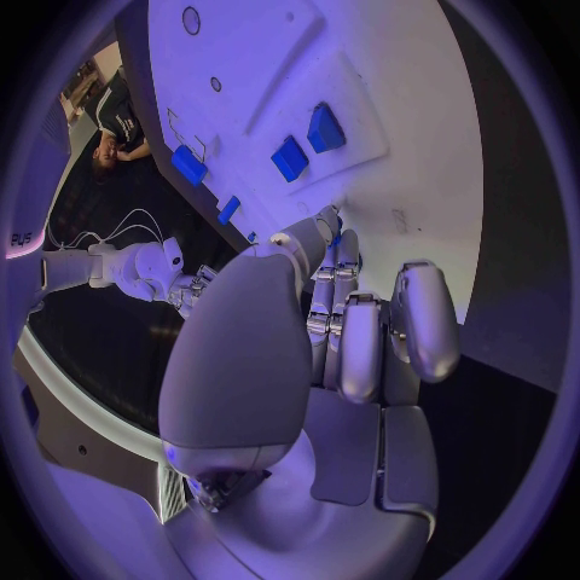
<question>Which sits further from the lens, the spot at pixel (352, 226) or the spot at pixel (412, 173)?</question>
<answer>The spot at pixel (352, 226) is the farther one.</answer>
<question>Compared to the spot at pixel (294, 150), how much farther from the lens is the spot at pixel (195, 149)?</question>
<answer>0.06 meters more distance.</answer>
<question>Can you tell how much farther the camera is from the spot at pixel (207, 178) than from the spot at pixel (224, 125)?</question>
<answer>Just about 0.13 meters.</answer>
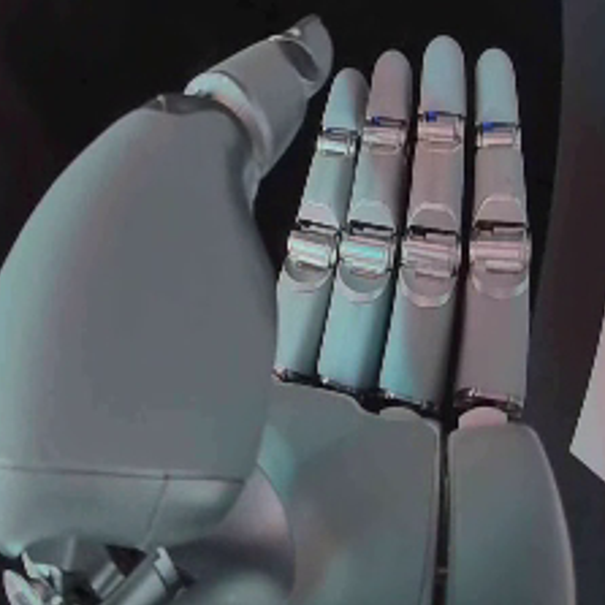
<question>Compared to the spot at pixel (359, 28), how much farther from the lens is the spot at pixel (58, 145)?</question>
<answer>0.12 meters more distance.</answer>
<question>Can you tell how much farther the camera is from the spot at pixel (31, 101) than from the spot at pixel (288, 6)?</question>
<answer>Just about 0.10 meters.</answer>
